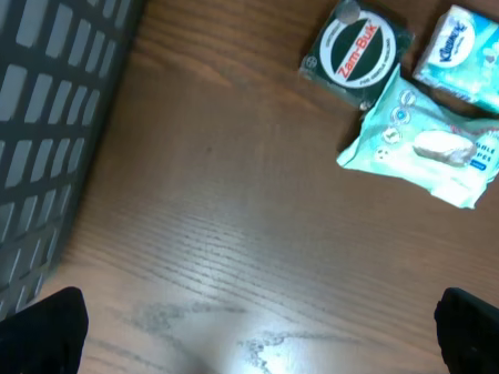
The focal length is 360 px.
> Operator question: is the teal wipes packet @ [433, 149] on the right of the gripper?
Yes
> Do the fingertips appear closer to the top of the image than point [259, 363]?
Yes
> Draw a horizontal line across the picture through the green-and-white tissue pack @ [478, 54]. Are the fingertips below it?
Yes
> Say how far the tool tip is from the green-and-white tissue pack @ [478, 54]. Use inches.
10.3 inches
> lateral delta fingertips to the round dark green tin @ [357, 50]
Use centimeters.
Right by 7.4 centimeters
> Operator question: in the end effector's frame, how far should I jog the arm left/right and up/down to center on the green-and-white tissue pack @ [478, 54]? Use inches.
Right by 6.3 inches and up by 1.6 inches
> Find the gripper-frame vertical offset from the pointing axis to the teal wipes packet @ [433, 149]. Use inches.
Down by 1.0 inches
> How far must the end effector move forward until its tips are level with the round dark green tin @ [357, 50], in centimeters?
21.2 centimeters
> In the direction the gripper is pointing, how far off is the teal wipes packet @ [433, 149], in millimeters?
185 millimeters
